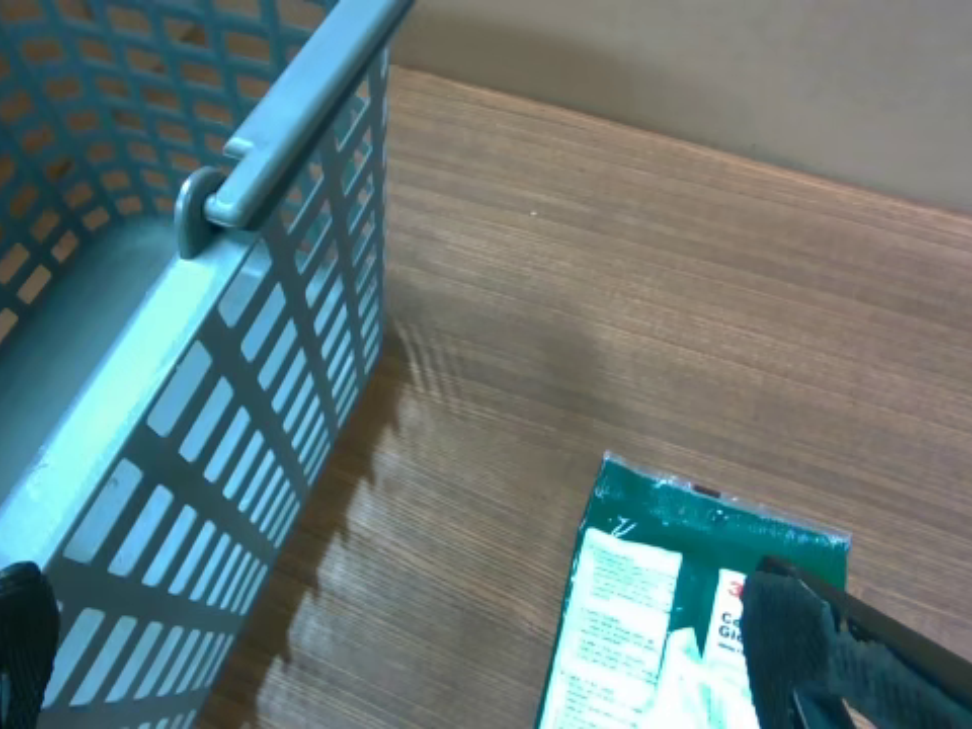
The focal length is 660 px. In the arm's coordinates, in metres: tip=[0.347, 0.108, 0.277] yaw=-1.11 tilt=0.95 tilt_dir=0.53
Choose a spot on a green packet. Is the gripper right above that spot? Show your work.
Green packet: at (675, 539)
Spot straight below the gripper: (450, 686)
Offset right in the image: about 0.125 m
Offset up in the image: about 0.073 m
Image right, in the arm's axes = (cos(yaw), sin(yaw)) = (cos(-1.11), sin(-1.11)) = (0.445, -0.896)
Image up, in the arm's axes = (-sin(yaw), cos(yaw)) = (0.896, 0.445)
Move = offset right * image right + offset up * image up = 0.125 * (0.445, -0.896) + 0.073 * (0.896, 0.445) = (0.121, -0.080) m
Target = tip + move = (0.347, 0.108) + (0.121, -0.080) = (0.468, 0.028) m
Distance to move = sqrt(0.121^2 + (-0.080)^2) = 0.145 m
Lined up (within 0.02 m)? 0.145 >= 0.02, so no
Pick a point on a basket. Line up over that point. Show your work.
Basket: at (67, 191)
Spot straight below the gripper: (450, 686)
Offset right in the image: about -0.243 m
Offset up in the image: about 0.293 m
Image right, in the arm's axes = (cos(yaw), sin(yaw)) = (cos(-1.11), sin(-1.11)) = (0.445, -0.896)
Image up, in the arm's axes = (-sin(yaw), cos(yaw)) = (0.896, 0.445)
Move = offset right * image right + offset up * image up = -0.243 * (0.445, -0.896) + 0.293 * (0.896, 0.445) = (0.154, 0.348) m
Target = tip + move = (0.347, 0.108) + (0.154, 0.348) = (0.501, 0.456) m
Distance to move = sqrt(0.154^2 + 0.348^2) = 0.381 m
Lined up already (within 0.02 m)? 0.381 >= 0.02, so no
